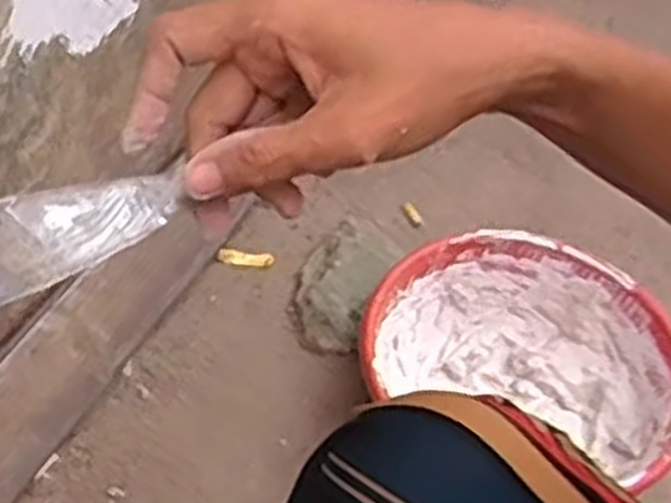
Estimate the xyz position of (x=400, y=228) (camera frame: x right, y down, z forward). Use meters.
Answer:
(0.062, -0.021, 1.050)

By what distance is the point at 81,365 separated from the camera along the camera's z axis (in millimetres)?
786

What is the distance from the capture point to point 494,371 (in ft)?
3.020

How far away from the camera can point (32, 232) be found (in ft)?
1.108

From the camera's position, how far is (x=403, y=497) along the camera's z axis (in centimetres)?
44.9

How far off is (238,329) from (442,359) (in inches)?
7.46

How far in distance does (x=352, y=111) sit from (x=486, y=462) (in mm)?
192

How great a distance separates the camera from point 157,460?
81.4cm

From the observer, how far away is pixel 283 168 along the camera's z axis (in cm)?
34.7

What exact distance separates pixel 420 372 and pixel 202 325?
204 millimetres

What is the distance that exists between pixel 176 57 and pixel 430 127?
91 millimetres

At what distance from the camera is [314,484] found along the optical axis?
48.4cm

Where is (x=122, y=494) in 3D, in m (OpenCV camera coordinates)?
(-0.174, 0.200, 0.788)

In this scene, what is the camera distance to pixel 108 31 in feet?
2.374

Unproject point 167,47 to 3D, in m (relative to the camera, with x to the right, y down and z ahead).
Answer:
(-0.059, -0.071, 0.351)

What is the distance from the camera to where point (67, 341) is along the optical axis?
78.1 cm

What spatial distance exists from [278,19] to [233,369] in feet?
1.900
